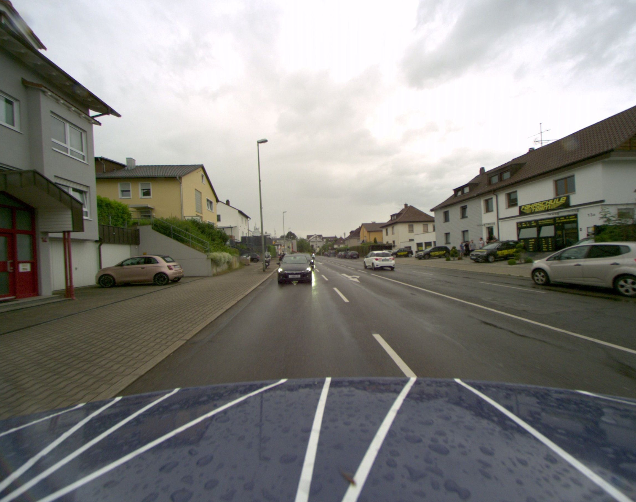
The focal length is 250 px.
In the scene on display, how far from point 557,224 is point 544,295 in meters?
14.8

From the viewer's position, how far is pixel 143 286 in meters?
13.4

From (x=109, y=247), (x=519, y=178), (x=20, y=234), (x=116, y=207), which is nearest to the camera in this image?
(x=20, y=234)

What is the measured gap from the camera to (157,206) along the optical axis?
79.6 feet

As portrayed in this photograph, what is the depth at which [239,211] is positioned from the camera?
154 ft

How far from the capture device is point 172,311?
7429mm

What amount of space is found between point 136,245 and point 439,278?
19.0m

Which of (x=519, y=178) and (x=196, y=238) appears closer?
(x=196, y=238)

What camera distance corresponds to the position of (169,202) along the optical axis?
958 inches

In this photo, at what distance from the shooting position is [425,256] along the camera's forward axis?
28.8m

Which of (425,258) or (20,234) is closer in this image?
(20,234)

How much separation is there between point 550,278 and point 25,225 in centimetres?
1833

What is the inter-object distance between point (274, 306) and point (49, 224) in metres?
8.03

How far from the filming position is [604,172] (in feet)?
48.9

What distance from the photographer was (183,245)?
679 inches

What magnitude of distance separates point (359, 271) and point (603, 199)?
1600cm

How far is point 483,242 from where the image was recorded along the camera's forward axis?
23405mm

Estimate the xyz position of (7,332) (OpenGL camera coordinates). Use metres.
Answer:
(-6.87, -1.80, -5.90)

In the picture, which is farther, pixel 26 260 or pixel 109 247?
pixel 109 247

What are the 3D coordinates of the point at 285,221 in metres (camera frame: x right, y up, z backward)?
(-6.90, 6.33, -54.36)

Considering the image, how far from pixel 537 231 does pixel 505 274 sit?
15680 mm

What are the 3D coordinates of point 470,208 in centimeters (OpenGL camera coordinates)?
(1699, 474, -2715)

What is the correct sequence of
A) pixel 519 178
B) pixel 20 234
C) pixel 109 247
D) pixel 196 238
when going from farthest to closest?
pixel 519 178, pixel 196 238, pixel 109 247, pixel 20 234
